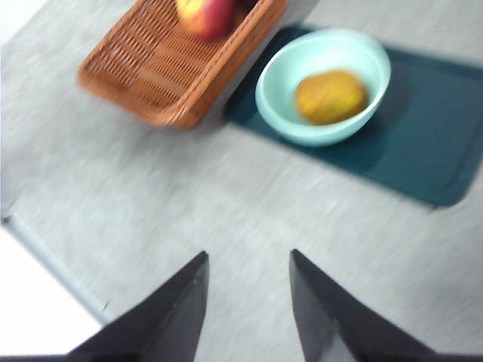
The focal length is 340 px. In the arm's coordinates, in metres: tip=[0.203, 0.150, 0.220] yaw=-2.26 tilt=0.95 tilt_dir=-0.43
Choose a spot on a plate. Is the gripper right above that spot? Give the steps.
Plate: pixel (430, 128)
Spot straight below the gripper: (325, 329)
Error right in the image ≈ 0.119 m
Error up in the image ≈ 0.173 m
Image right, in the arm's axes = (cos(yaw), sin(yaw)) = (cos(-2.26), sin(-2.26)) = (-0.636, -0.772)
Image up, in the arm's axes = (-sin(yaw), cos(yaw)) = (0.772, -0.636)
Move = error right × image right + error up × image up = 0.119 × (-0.636, -0.772) + 0.173 × (0.772, -0.636) = (0.058, -0.202) m
Goal = tip + move = (0.203, 0.150) + (0.058, -0.202) = (0.261, -0.052) m
Length of the move = √(0.058² + (-0.202)²) = 0.210 m
Lined up (within 0.02 m)? 0.210 ≥ 0.02, so no
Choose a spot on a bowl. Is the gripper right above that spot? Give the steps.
Bowl: pixel (302, 63)
Spot straight below the gripper: (325, 329)
Error right in the image ≈ 0.010 m (measured parallel to the ground, though from here the point appears left of the landing spot)
Error up in the image ≈ 0.260 m
Image right, in the arm's axes = (cos(yaw), sin(yaw)) = (cos(-2.26), sin(-2.26)) = (-0.636, -0.772)
Image up, in the arm's axes = (-sin(yaw), cos(yaw)) = (0.772, -0.636)
Move = error right × image right + error up × image up = 0.010 × (-0.636, -0.772) + 0.260 × (0.772, -0.636) = (0.194, -0.173) m
Goal = tip + move = (0.203, 0.150) + (0.194, -0.173) = (0.397, -0.023) m
Length of the move = √(0.194² + (-0.173)²) = 0.260 m
Lined up (within 0.02 m)? 0.260 ≥ 0.02, so no
